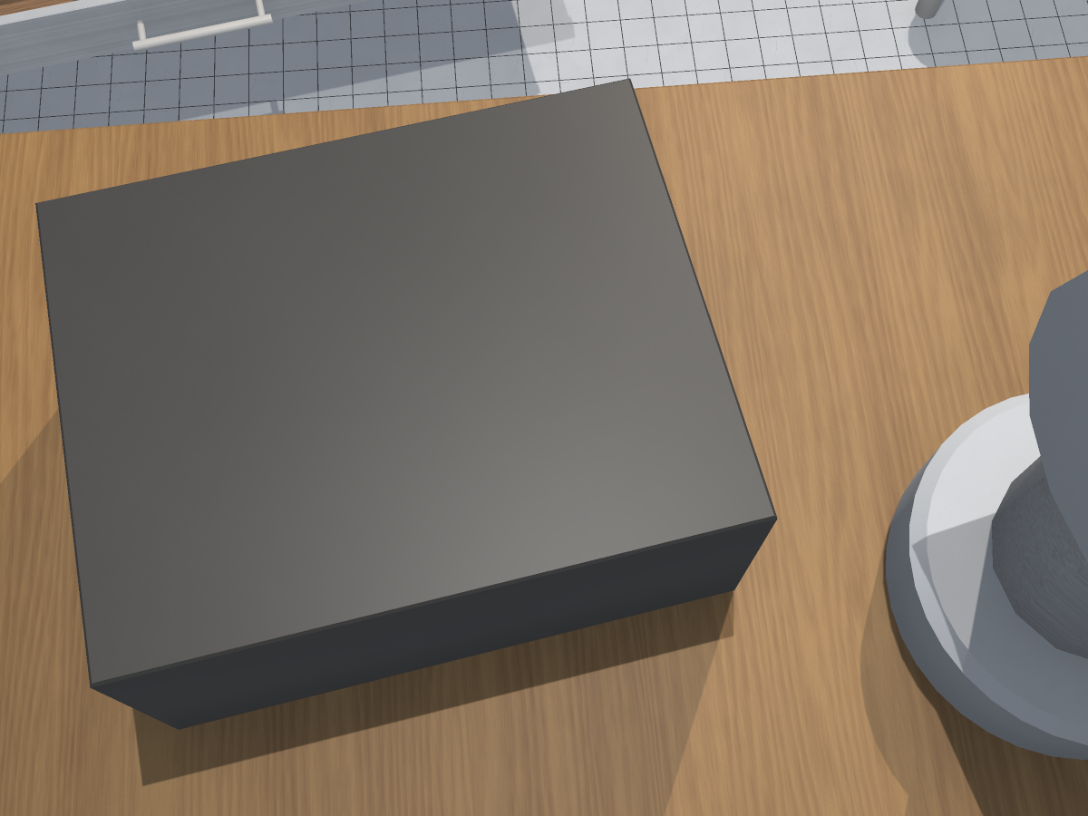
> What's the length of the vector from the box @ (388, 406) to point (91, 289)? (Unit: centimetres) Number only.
9.0
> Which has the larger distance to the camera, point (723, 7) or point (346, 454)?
point (723, 7)
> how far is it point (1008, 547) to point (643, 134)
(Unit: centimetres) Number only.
15.6
